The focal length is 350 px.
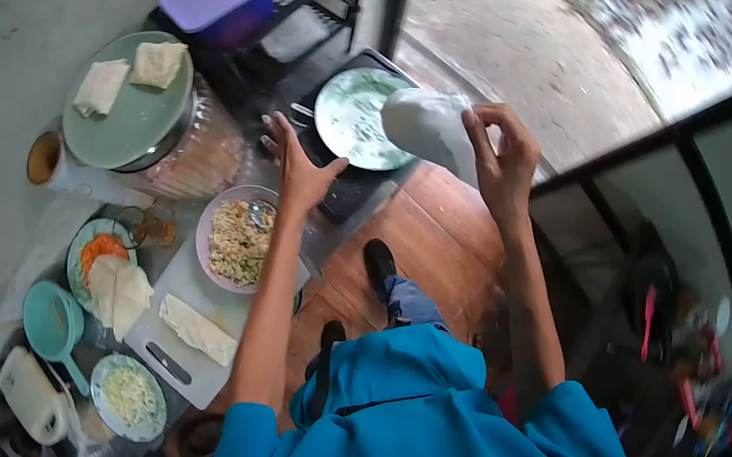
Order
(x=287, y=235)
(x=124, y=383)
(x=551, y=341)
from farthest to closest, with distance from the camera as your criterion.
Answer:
(x=124, y=383)
(x=287, y=235)
(x=551, y=341)

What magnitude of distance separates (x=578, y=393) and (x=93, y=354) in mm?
936

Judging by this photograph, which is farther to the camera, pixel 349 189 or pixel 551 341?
pixel 349 189

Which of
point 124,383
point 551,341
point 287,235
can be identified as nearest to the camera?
point 551,341

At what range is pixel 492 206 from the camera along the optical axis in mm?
354

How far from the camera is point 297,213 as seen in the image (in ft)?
1.451

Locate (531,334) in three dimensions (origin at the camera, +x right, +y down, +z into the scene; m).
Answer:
(0.196, 0.113, 0.362)

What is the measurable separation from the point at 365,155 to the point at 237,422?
0.511m

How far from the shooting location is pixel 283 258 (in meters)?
0.414

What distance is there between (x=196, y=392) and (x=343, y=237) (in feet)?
1.474

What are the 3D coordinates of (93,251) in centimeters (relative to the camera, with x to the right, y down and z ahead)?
(-61.3, 3.5, 62.5)

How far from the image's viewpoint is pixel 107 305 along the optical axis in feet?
1.940

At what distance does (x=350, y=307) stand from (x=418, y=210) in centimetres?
49.7

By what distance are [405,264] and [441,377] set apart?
0.955 m

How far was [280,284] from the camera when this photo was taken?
1.334ft

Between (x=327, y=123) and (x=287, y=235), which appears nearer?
(x=287, y=235)

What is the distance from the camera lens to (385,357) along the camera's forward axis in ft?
1.804

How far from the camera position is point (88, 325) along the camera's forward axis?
1.978 ft

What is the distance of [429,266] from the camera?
143.2cm

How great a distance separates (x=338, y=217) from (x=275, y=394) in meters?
0.380

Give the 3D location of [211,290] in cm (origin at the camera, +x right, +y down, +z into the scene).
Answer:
(-30.0, 11.9, 63.7)

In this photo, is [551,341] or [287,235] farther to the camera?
[287,235]

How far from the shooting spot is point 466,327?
1427 millimetres
